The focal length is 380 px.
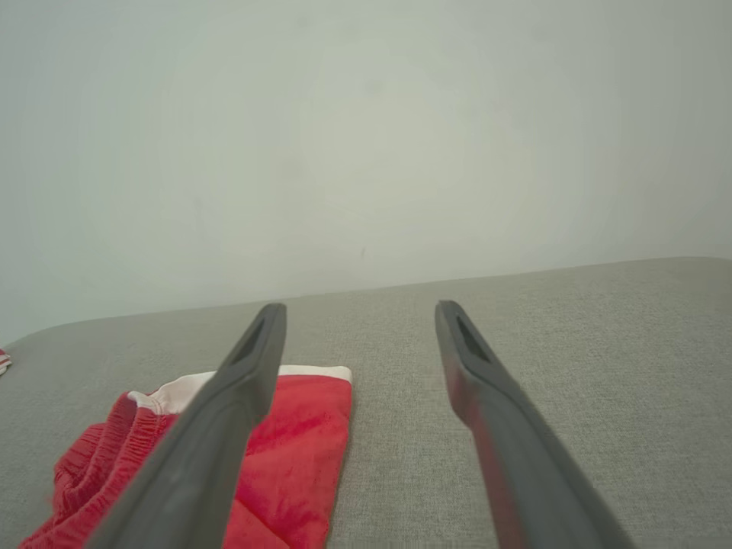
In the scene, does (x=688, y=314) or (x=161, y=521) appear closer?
(x=161, y=521)

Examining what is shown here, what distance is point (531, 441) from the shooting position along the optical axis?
65 millimetres

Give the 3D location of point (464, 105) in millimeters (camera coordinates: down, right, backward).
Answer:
(-240, 141, -544)

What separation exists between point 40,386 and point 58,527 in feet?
1.008

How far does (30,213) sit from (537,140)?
0.930 m

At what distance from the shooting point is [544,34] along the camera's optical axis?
0.500 metres

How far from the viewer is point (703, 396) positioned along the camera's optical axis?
229mm

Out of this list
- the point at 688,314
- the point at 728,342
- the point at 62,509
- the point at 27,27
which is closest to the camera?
the point at 62,509

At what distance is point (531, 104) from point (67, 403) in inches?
25.95

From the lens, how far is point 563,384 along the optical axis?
261mm

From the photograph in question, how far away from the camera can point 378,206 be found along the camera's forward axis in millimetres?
615

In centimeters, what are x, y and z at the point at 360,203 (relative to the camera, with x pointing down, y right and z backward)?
(-11.6, -0.8, -61.9)

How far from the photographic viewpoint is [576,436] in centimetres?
22.0

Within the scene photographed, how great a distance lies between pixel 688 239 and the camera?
1.811 feet

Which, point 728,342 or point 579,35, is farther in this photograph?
point 579,35

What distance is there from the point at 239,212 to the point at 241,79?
0.202 metres

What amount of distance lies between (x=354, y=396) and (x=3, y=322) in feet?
3.331

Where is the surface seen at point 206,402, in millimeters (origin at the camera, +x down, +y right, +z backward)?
(26, -32, -74)

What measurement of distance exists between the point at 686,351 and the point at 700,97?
16.67 inches

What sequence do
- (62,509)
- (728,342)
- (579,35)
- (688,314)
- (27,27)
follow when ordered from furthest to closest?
1. (27,27)
2. (579,35)
3. (688,314)
4. (728,342)
5. (62,509)

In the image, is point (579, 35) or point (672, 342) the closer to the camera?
point (672, 342)

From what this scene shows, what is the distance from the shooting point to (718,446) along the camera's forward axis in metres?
0.196

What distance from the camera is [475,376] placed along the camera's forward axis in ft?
0.271
